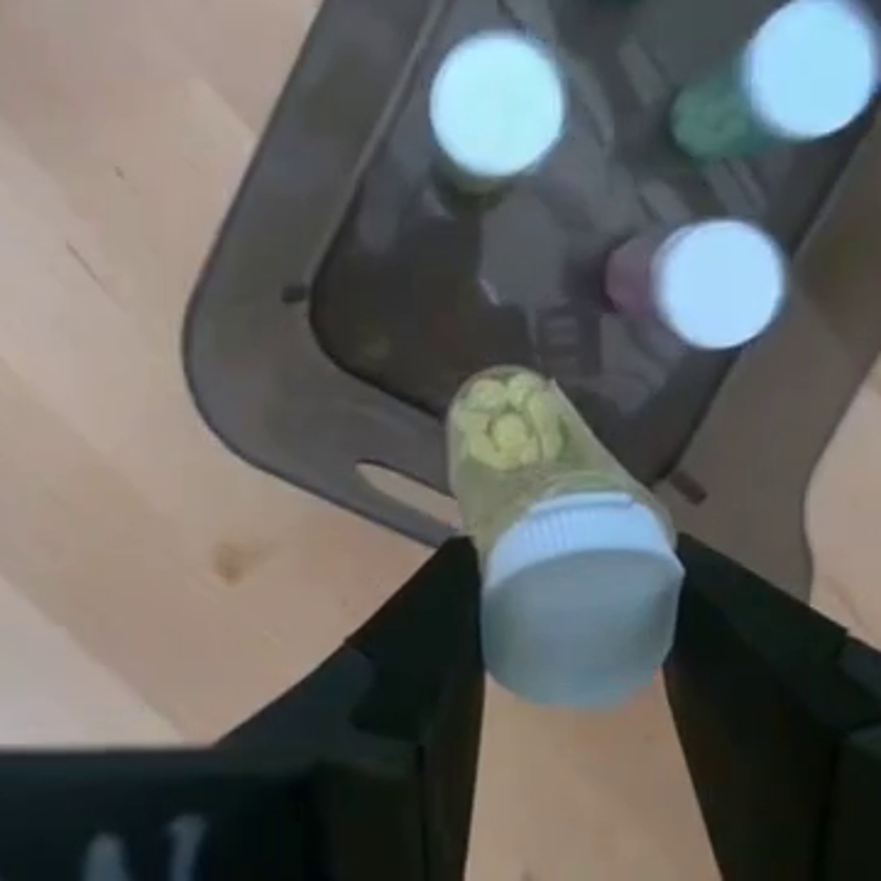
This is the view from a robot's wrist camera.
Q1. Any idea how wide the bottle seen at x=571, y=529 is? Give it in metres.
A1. 0.023m

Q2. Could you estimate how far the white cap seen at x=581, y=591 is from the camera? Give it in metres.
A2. 0.091m

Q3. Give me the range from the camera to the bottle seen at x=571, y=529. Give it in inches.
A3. 3.6in

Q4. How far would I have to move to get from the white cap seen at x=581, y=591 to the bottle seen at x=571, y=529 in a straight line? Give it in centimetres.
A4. 0.7cm

